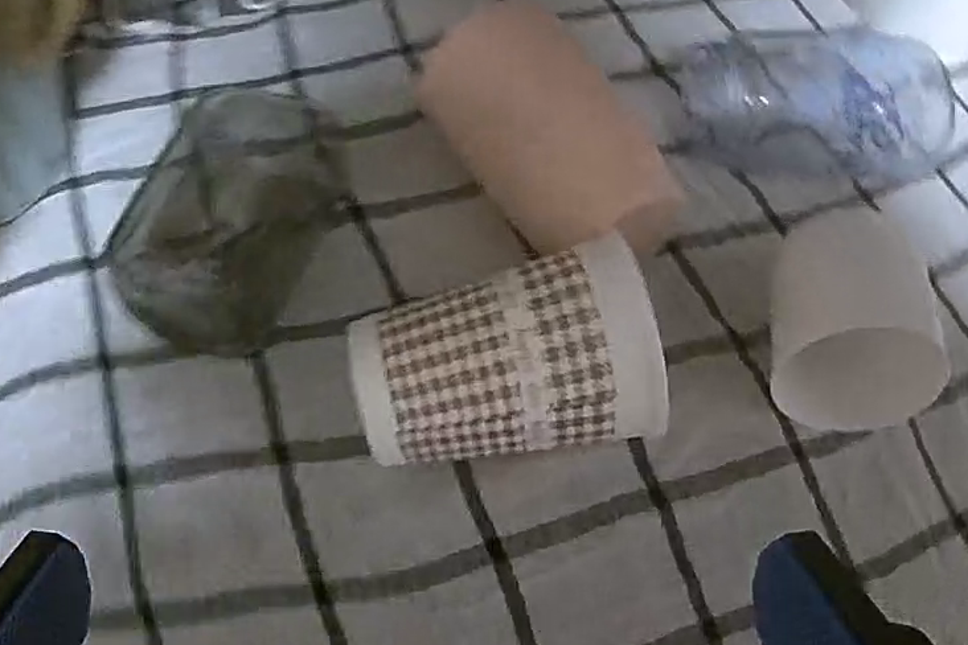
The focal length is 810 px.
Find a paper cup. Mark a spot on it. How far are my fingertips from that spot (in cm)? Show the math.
Where the fingertips would meet: at (419, 519), depth ≈ 13.1 cm
Paper cup: at (529, 360), depth ≈ 24.0 cm
Forward = object depth − fingertip depth = 24.0 − 13.1 = 10.9 cm
Right of the fingertips ≈ 3.3 cm
Down from the fingertips ≈ -1.9 cm
Distance = √(forward² + right² + down²) = √(10.9² + 3.3² + (-1.9)²) = 11.5 cm
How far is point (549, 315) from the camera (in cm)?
24.1
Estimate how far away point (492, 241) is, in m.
0.337
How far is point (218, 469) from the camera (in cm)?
28.1
